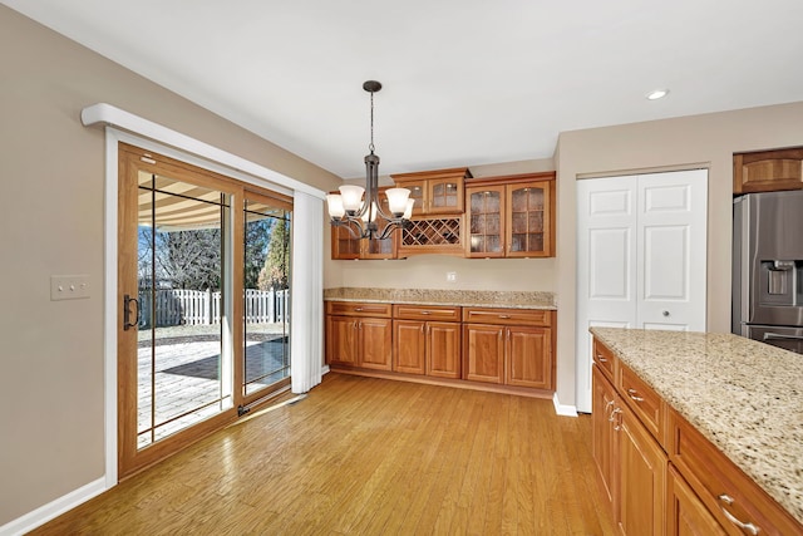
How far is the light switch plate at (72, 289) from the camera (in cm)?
182.7
